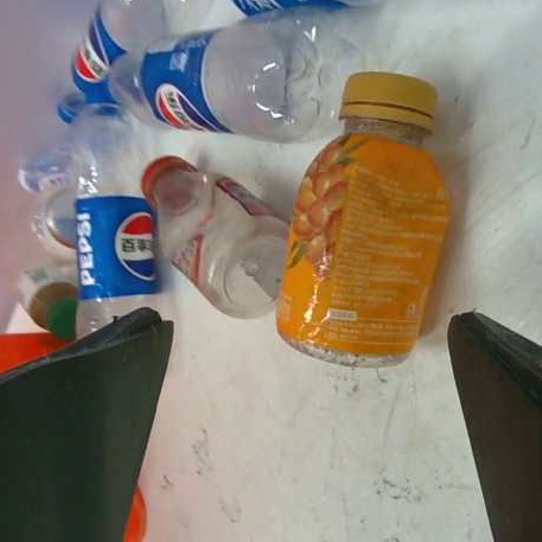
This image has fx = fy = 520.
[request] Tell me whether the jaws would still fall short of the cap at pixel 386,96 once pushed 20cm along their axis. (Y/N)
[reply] N
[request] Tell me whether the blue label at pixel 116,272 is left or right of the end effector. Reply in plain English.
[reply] Left for the blue label at pixel 116,272.
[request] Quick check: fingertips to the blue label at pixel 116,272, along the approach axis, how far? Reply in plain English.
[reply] About 15.4cm.
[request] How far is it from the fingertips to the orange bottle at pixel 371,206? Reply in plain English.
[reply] 6.7cm in a straight line.
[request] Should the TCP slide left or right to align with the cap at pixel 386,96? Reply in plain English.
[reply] That's right.
